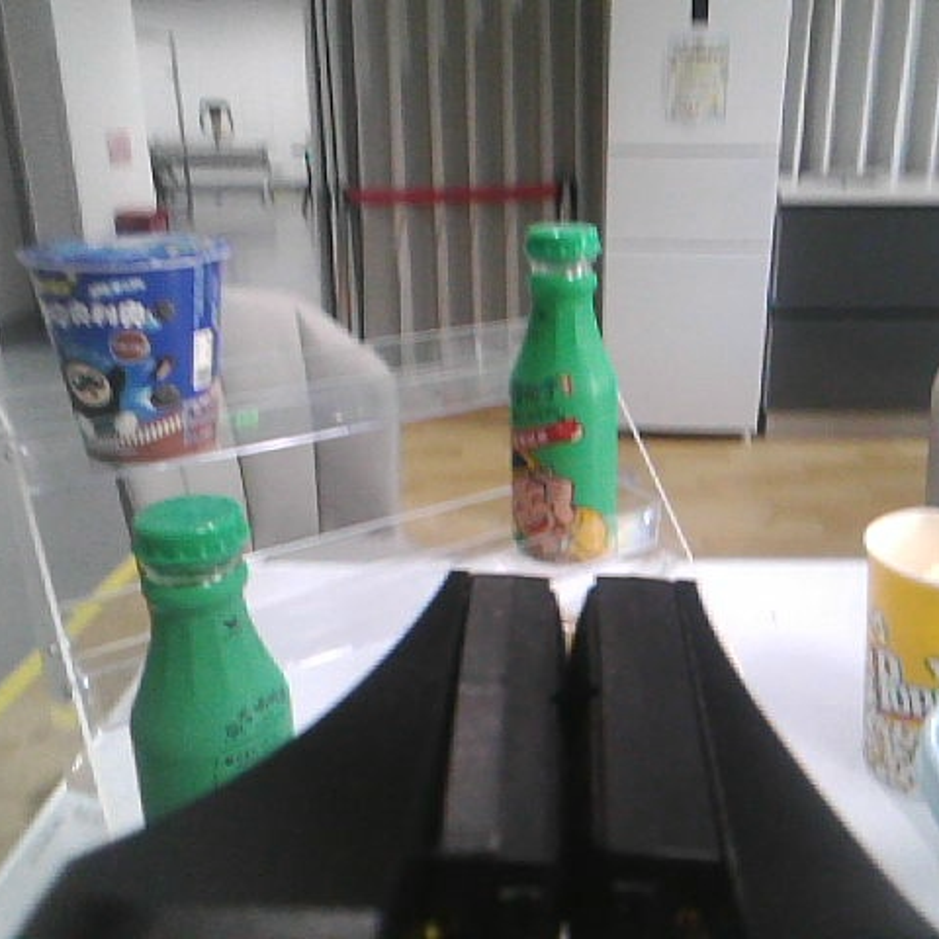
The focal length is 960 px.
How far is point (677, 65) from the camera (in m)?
3.156
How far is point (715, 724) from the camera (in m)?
0.086
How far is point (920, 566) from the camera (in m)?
0.686
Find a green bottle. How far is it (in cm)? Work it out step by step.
Location: (564, 386)
Edges: (564, 223), (564, 560)
Size in pixels = 560 - 223 = 337 px
True size ≈ 19.8 cm
Depth = focal length * true size / size in pixels = 960 * 19.8 / 337 = 56.4 cm
